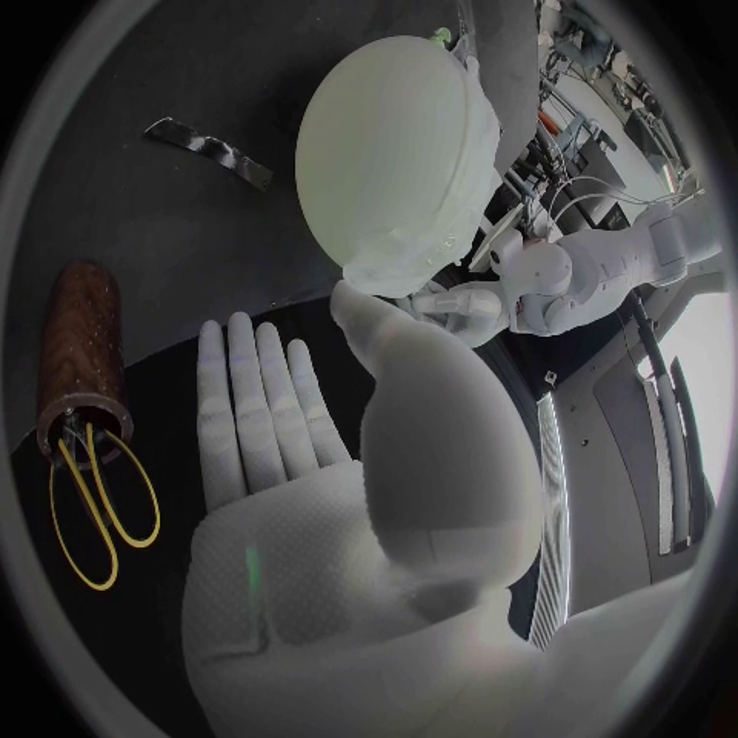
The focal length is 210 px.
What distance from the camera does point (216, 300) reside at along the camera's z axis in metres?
0.20

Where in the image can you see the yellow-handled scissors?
[83, 491]

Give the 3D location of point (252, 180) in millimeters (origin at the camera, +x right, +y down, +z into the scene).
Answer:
(-104, -142, 148)

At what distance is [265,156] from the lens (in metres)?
0.14

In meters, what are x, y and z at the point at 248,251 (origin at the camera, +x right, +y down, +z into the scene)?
(-0.129, -0.105, 0.199)

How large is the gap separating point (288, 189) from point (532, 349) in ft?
8.04

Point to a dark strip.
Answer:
[208,142]

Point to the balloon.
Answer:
[400,154]

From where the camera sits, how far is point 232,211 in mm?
156

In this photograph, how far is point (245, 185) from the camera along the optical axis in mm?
148

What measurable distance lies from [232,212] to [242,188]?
2.2 cm

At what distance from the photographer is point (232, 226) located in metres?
0.17

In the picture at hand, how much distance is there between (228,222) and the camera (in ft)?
0.53

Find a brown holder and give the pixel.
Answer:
[80,329]

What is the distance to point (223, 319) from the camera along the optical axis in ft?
0.75

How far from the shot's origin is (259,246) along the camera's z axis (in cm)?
20.5
